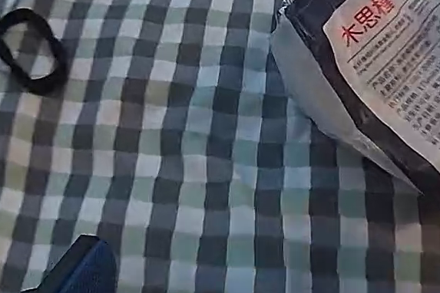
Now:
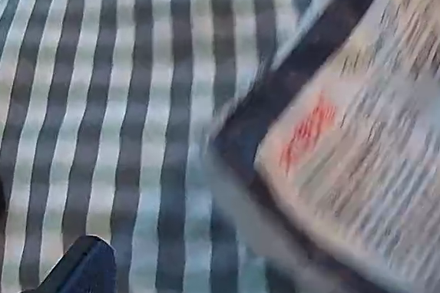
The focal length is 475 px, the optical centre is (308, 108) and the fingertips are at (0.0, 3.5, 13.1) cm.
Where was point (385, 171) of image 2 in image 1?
[431, 59]
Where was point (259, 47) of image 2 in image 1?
out of view
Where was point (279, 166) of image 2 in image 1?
[340, 40]
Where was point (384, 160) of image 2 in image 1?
[431, 50]
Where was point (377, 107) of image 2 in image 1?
[429, 5]
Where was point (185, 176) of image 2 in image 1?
[244, 56]
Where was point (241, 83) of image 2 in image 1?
out of view
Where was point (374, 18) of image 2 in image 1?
out of view
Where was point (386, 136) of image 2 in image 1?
[435, 30]
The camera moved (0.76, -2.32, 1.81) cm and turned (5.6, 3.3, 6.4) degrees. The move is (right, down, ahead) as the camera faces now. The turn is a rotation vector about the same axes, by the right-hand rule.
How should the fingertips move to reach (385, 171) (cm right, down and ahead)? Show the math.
Match in image 1: (431, 59)
Lens distortion: small
Corrected for the turn = (431, 59) rotated by (-5.6, -3.3, -6.4) degrees = (398, 94)
Shift in y = 94 - 171 = -77 px
Pixels from centre = 94 - 108 = -14 px
Depth = (focal length * move down - pixels from centre * move ahead) / shift = (475 * (-2.32) - (-14) * 1.81) / (-77) = (-1102 - (-25.34)) / (-77) = -1076.66 / (-77) = 14.0 cm
Right of the camera = (x - centre x) * depth / focal length = (385 - 308) * 14.0 / 475 = 2.3 cm
Down from the camera = (y - centre y) * depth / focal length = (171 - 108) * 14.0 / 475 = 1.9 cm
From the fingertips = (right, down, depth) - fingertips = (2.3, 1.9, 14.0) - (0.0, 3.5, 13.1) = (2.3, -1.6, 0.9) cm
Between the fingers? maybe
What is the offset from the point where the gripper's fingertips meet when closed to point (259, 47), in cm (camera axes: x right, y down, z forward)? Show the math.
Match in image 1: out of view, so can't triangulate
Depth by eye ~ 20.0 cm
Right of the camera = (x - centre x) * depth / focal length = (259 - 308) * 20.0 / 475 = -2.1 cm
Down from the camera = (y - centre y) * depth / focal length = (47 - 108) * 20.0 / 475 = -2.6 cm
From the fingertips = (right, down, depth) - fingertips = (-2.1, -2.6, 20.0) - (0.0, 3.5, 13.1) = (-2.1, -6.1, 6.9) cm
Between the fingers? no
